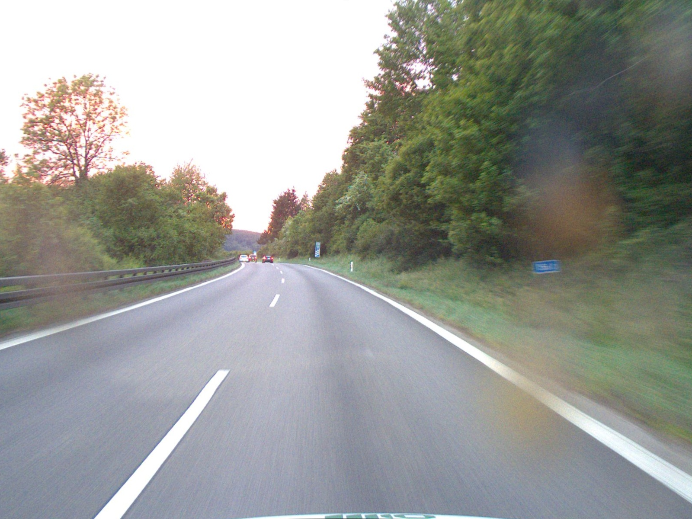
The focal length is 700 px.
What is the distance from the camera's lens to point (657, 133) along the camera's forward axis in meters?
17.7

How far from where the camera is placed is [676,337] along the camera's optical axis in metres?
9.61

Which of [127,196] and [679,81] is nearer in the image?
[679,81]

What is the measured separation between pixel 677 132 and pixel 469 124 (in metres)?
6.70

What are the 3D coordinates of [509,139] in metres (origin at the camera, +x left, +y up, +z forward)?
(-6.22, 4.33, 26.57)

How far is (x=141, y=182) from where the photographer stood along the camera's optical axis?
57.6 meters

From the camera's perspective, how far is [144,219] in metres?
61.0

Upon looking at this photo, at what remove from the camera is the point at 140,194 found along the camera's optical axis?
187 feet

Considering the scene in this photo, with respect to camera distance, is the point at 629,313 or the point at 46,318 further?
the point at 46,318

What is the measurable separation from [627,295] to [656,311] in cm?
147

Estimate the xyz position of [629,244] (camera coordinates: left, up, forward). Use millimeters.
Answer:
(-7183, 361, 17723)

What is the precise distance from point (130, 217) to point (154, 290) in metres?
31.7

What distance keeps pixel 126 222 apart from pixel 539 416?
5272 cm

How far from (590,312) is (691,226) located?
314 cm

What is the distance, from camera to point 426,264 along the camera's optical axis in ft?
133

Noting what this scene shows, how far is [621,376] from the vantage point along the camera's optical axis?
783 cm

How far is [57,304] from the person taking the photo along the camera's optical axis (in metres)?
16.5

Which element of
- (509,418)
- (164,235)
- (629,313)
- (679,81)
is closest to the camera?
(509,418)

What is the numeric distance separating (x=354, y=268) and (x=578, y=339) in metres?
42.9

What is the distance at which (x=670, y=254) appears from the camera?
15503 millimetres

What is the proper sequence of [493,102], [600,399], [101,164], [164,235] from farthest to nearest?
[101,164], [164,235], [493,102], [600,399]

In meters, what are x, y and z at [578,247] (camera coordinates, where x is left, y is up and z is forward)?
(-7.71, 0.38, 23.14)

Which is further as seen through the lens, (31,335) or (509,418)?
(31,335)
